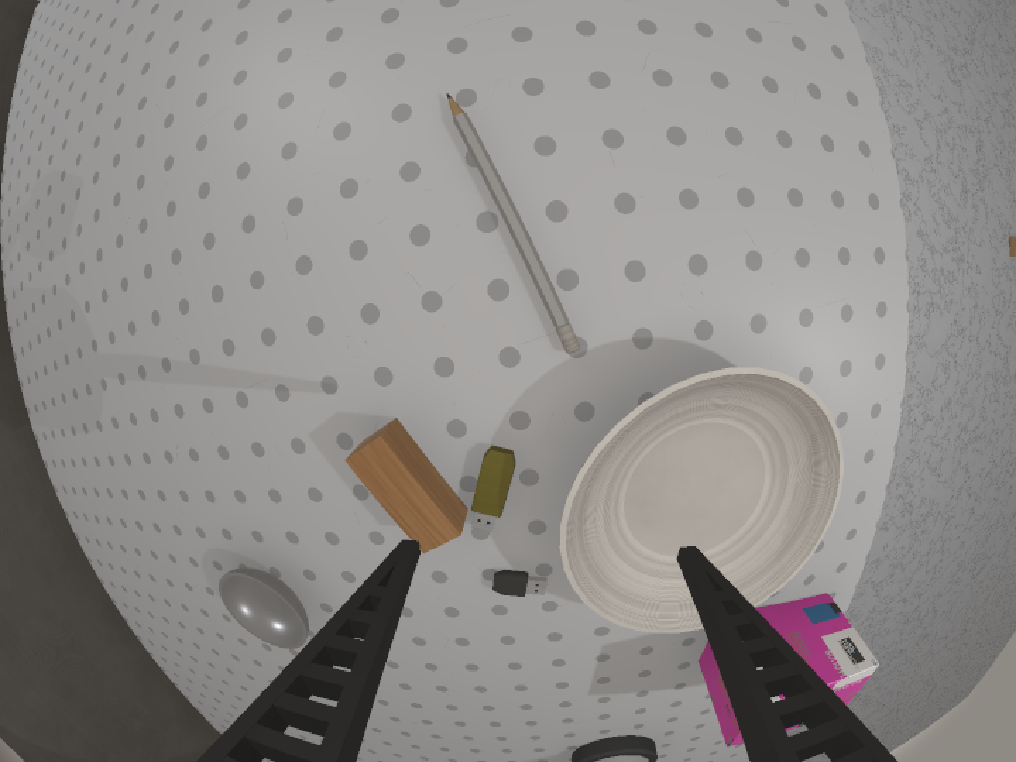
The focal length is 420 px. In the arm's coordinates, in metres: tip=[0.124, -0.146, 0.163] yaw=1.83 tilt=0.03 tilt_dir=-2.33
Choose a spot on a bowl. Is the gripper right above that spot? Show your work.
Bowl: at (706, 490)
Where the gripper would land: (543, 413)
Offset right in the picture ≈ 0.097 m
Offset up in the picture ≈ -0.041 m
Picture right, in the arm's axes = (cos(yaw), sin(yaw)) = (cos(1.83), sin(1.83)) = (-0.256, 0.967)
Picture up, in the arm's axes = (-sin(yaw), cos(yaw)) = (-0.967, -0.256)
Move = offset right · picture right + offset up · picture up = 0.097 · (-0.256, 0.967) + (-0.041) · (-0.967, -0.256) = (0.015, 0.104) m
Target = tip + move = (0.124, -0.146) + (0.015, 0.104) = (0.139, -0.042) m
Length of the move = √(0.015² + 0.104²) = 0.105 m
Lined up (within 0.02 m)? 0.105 ≥ 0.02, so no
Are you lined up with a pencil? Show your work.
Pencil: at (515, 227)
Where the gripper would land: (543, 413)
Offset right in the picture ≈ -0.017 m
Offset up in the picture ≈ 0.090 m
Picture right, in the arm's axes = (cos(yaw), sin(yaw)) = (cos(1.83), sin(1.83)) = (-0.256, 0.967)
Picture up, in the arm's axes = (-sin(yaw), cos(yaw)) = (-0.967, -0.256)
Move = offset right · picture right + offset up · picture up = -0.017 · (-0.256, 0.967) + 0.090 · (-0.967, -0.256) = (-0.083, -0.039) m
Target = tip + move = (0.124, -0.146) + (-0.083, -0.039) = (0.041, -0.185) m
Length of the move = √((-0.083)² + (-0.039)²) = 0.092 m
Lined up (within 0.02 m)? 0.092 ≥ 0.02, so no
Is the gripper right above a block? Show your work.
Block: at (408, 486)
Where the gripper would land: (543, 413)
Offset right in the picture ≈ -0.064 m
Offset up in the picture ≈ -0.033 m
Picture right, in the arm's axes = (cos(yaw), sin(yaw)) = (cos(1.83), sin(1.83)) = (-0.256, 0.967)
Picture up, in the arm's axes = (-sin(yaw), cos(yaw)) = (-0.967, -0.256)
Move = offset right · picture right + offset up · picture up = -0.064 · (-0.256, 0.967) + (-0.033) · (-0.967, -0.256) = (0.048, -0.053) m
Target = tip + move = (0.124, -0.146) + (0.048, -0.053) = (0.172, -0.199) m
Length of the move = √(0.048² + (-0.053)²) = 0.072 m
Lined up (within 0.02 m)? 0.072 ≥ 0.02, so no
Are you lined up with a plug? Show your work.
Plug: at (493, 487)
Where the gripper would land: (543, 413)
Offset right in the picture ≈ -0.024 m
Offset up in the picture ≈ -0.040 m
Picture right, in the arm's axes = (cos(yaw), sin(yaw)) = (cos(1.83), sin(1.83)) = (-0.256, 0.967)
Picture up, in the arm's axes = (-sin(yaw), cos(yaw)) = (-0.967, -0.256)
Move = offset right · picture right + offset up · picture up = -0.024 · (-0.256, 0.967) + (-0.040) · (-0.967, -0.256) = (0.045, -0.013) m
Target = tip + move = (0.124, -0.146) + (0.045, -0.013) = (0.169, -0.159) m
Length of the move = √(0.045² + (-0.013)²) = 0.047 m
Lined up (within 0.02 m)? 0.047 ≥ 0.02, so no
